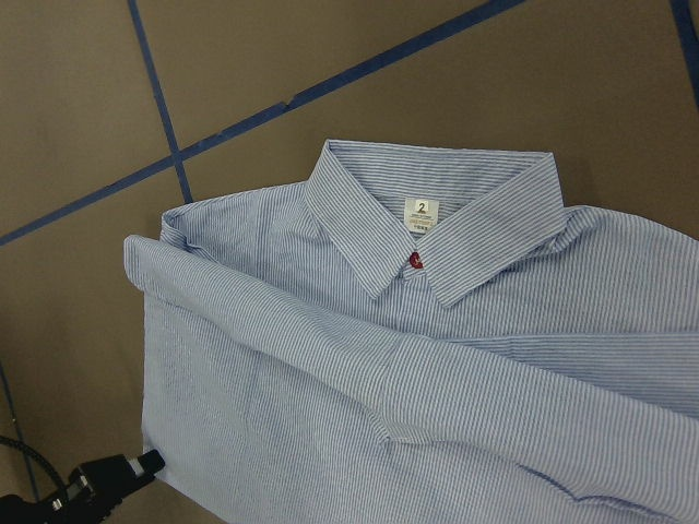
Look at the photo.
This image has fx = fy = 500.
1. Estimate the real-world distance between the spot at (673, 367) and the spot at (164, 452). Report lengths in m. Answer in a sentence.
They're about 0.434 metres apart.
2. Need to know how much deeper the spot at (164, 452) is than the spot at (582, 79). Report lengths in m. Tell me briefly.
Roughly 0.182 metres farther from the camera.
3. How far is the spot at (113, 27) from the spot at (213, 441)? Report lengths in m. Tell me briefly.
Somewhere around 0.395 metres.
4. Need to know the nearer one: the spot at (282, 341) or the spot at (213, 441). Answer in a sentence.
It looks like the spot at (282, 341) is nearer.
